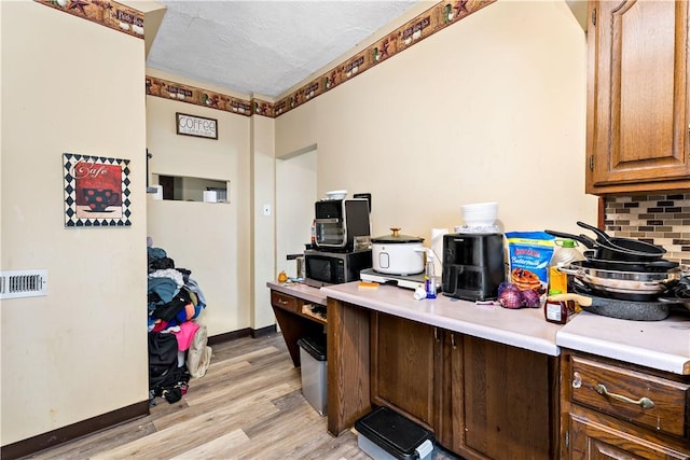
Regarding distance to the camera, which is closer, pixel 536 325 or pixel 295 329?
pixel 536 325

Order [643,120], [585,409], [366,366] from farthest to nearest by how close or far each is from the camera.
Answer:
[366,366] > [643,120] > [585,409]

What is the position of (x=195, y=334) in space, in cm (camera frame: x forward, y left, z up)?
(267, 124, -87)

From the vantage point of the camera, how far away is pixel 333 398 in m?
1.88

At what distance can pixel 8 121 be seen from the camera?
68.2 inches

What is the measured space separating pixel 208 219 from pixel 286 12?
2.10 m

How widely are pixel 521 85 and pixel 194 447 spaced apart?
269 centimetres

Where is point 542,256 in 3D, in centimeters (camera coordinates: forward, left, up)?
(150, -92, -13)

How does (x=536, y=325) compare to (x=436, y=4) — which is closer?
(x=536, y=325)

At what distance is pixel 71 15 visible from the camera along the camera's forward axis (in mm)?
1905

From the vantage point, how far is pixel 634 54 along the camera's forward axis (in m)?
1.14

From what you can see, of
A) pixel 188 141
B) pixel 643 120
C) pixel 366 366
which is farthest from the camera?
pixel 188 141

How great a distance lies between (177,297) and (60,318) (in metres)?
0.76

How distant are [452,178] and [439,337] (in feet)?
3.16

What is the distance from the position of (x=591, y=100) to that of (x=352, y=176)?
1.73m

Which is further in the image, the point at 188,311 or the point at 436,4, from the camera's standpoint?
the point at 188,311

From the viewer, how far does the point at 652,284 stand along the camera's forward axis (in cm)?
105

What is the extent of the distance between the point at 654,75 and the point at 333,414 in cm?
212

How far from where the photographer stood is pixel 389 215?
2.41 metres

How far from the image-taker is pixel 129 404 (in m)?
2.10

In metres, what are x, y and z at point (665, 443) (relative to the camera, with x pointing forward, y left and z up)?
(0.81, -0.82, -0.54)

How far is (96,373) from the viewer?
6.54 ft

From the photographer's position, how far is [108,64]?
2021 millimetres
